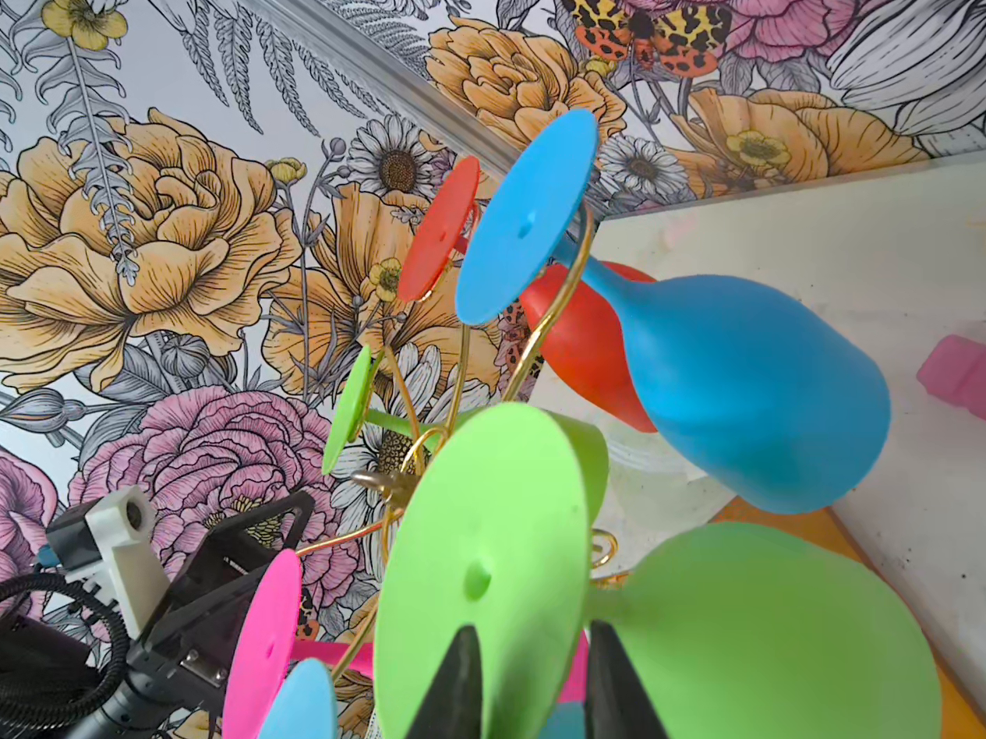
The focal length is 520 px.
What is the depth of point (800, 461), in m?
0.21
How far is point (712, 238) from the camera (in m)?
0.60
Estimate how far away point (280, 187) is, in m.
0.68
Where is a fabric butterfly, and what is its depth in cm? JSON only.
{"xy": [680, 38], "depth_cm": 46.2}
